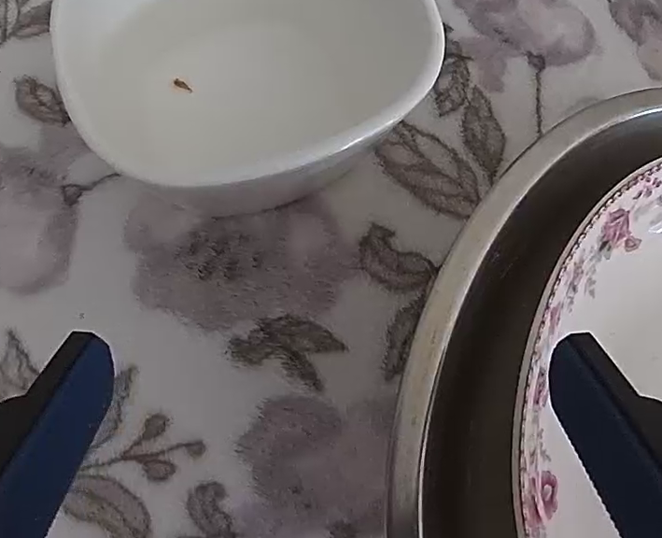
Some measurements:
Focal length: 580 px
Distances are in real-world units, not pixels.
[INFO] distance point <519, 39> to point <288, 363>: 163 mm.
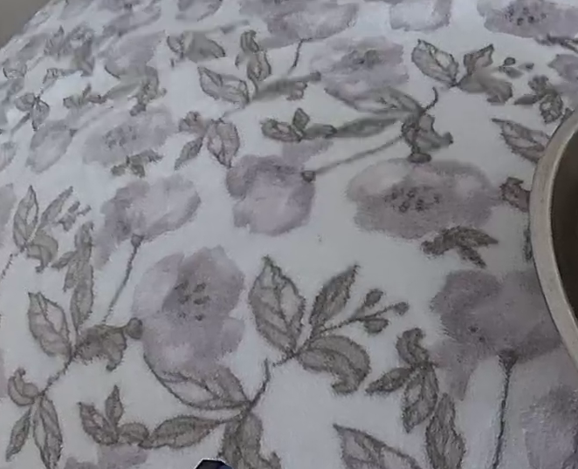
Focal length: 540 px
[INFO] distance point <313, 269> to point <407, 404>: 83 mm.
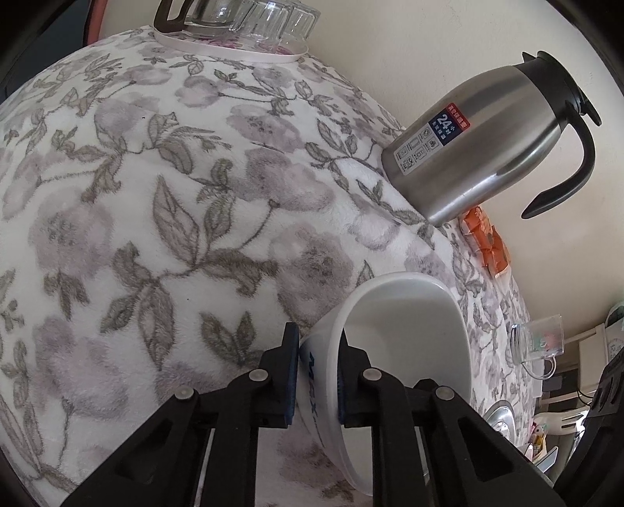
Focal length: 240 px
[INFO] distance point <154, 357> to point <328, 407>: 89 mm.
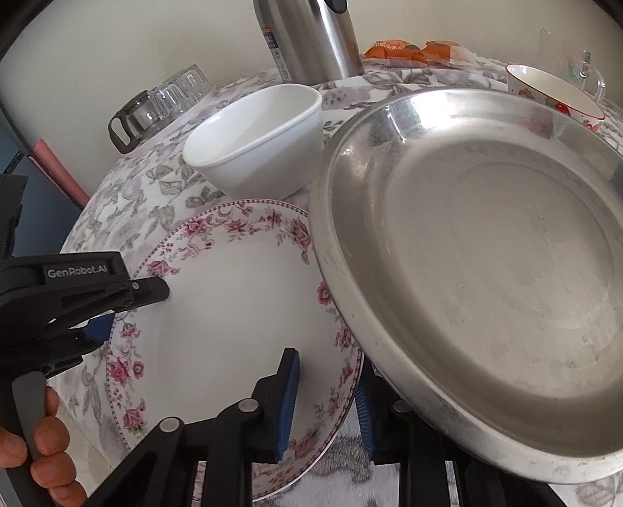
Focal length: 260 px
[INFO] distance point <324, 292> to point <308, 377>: 44 mm.
